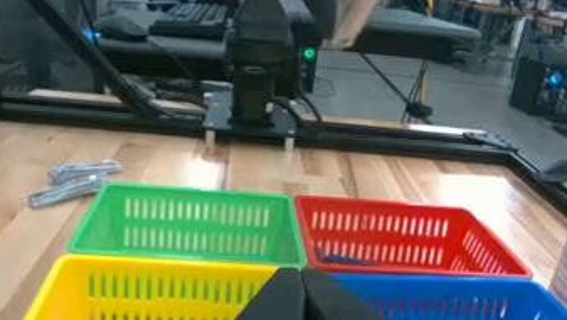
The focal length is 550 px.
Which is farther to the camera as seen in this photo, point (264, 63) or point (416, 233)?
point (264, 63)

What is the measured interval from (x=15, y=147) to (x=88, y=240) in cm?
34.4

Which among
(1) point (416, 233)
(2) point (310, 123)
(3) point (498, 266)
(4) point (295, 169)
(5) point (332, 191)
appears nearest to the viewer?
(3) point (498, 266)

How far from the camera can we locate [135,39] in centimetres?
106.7

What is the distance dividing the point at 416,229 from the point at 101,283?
0.860ft

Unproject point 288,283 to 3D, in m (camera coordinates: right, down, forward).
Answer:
(0.001, 0.022, 0.094)

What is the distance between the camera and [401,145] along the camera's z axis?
2.556ft

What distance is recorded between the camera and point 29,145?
653mm

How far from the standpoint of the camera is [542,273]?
49.6 centimetres

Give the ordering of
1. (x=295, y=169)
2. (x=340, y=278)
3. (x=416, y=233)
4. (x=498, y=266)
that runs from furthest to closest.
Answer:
(x=295, y=169) > (x=416, y=233) > (x=498, y=266) > (x=340, y=278)

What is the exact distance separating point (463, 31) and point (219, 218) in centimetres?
84.6

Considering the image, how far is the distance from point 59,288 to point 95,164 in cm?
30.8

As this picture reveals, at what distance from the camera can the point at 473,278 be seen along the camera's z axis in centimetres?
35.2

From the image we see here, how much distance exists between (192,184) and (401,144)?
0.325m

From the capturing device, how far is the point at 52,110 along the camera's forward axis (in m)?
0.746

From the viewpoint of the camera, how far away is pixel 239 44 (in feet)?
2.284

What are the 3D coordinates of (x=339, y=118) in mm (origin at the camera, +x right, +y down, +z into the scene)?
(85, -62, 858)

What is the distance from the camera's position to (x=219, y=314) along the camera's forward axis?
33.8 cm

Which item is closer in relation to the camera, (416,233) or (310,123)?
(416,233)

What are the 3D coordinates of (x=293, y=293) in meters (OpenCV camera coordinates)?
(0.002, 0.022, 0.089)

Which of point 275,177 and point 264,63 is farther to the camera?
point 264,63

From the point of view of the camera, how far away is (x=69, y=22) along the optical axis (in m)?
0.702

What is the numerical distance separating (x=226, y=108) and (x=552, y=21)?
3.911 metres
